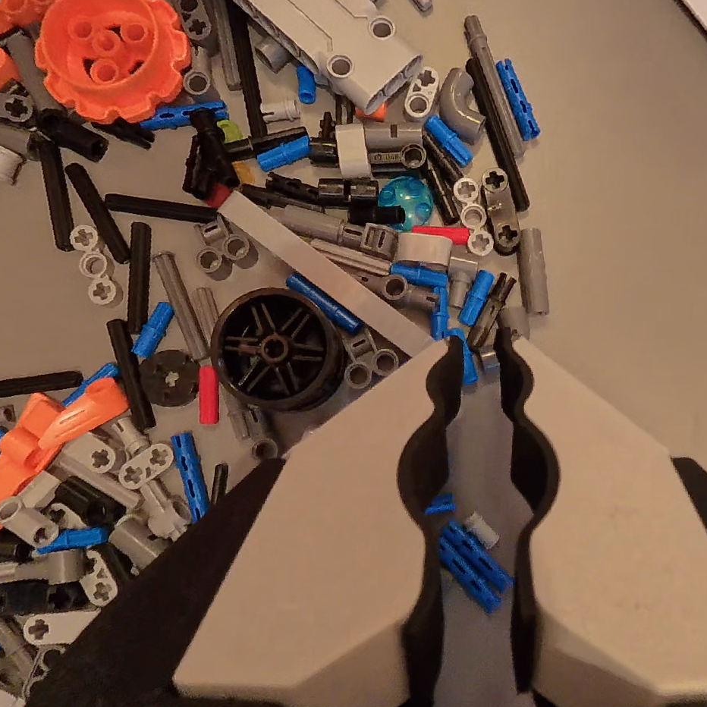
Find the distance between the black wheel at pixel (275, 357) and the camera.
Around 166 mm.
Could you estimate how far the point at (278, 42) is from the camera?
Around 188 mm.
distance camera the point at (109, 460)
Around 179 mm.
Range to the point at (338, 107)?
Around 188 mm.
